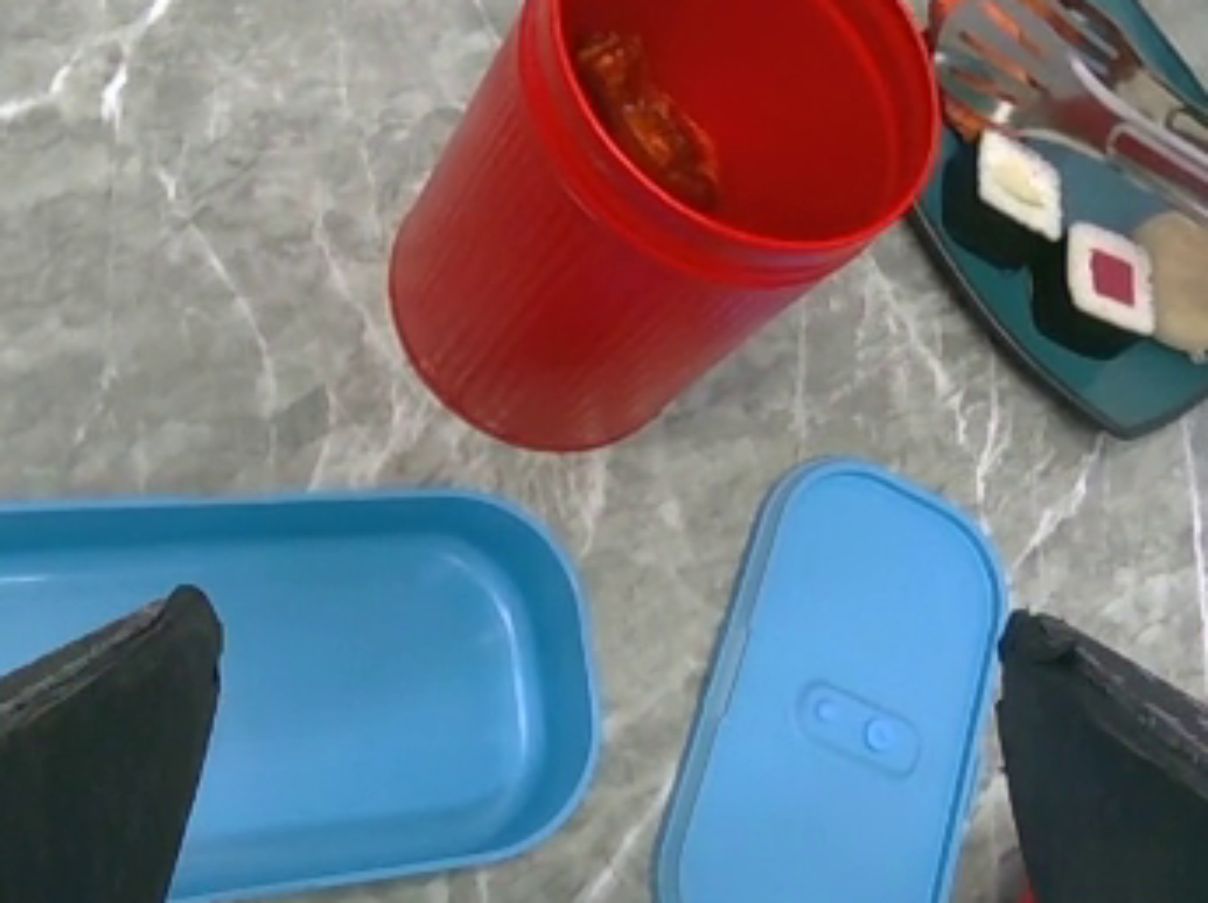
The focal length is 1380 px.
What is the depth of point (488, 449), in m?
0.44
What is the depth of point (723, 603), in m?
0.46
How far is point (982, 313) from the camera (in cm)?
52.0
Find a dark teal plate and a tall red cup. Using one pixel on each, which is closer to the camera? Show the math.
Dark teal plate: at (1132, 393), depth ≈ 53.5 cm
Tall red cup: at (565, 292), depth ≈ 35.4 cm
Compare the depths: 35.4 < 53.5
Closer: tall red cup
